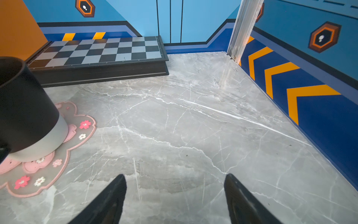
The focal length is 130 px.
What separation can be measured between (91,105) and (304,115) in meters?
0.45

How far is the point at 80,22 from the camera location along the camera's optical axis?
348 millimetres

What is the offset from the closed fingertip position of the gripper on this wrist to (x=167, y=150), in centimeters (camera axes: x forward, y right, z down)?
(9.6, -1.1, 0.9)

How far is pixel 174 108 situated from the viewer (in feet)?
0.82

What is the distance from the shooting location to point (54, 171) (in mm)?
165

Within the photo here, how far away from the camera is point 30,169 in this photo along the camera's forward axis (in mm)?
166

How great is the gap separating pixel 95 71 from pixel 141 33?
0.630ft

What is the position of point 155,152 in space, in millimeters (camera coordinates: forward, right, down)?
(188, -29, 61)

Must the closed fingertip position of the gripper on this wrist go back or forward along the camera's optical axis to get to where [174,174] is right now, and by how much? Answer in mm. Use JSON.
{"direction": "forward", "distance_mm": 73}

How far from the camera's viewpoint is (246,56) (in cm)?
42.4

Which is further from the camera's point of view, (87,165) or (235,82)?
(235,82)

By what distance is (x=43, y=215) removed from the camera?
13.7 centimetres

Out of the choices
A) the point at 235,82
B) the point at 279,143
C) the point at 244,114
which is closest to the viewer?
the point at 279,143

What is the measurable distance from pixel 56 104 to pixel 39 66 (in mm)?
97

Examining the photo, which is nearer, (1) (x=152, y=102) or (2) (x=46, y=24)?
(1) (x=152, y=102)

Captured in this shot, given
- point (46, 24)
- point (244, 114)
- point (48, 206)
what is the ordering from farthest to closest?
point (46, 24)
point (244, 114)
point (48, 206)

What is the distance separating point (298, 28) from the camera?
0.27m

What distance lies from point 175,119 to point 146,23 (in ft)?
1.01

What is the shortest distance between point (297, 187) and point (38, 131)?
33.2 centimetres

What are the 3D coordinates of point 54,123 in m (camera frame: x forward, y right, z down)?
(0.173, -0.165, 0.019)

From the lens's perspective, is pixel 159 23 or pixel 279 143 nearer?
pixel 279 143

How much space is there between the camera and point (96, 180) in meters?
0.16

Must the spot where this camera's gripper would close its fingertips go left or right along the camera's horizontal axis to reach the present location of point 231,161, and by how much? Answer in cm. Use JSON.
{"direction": "right", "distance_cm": 8.3}

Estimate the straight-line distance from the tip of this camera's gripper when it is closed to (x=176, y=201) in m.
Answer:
0.07

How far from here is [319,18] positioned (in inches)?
9.14

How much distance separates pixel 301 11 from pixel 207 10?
22.1cm

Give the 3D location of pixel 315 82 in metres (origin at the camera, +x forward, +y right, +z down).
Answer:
(0.246, 0.277, -0.048)
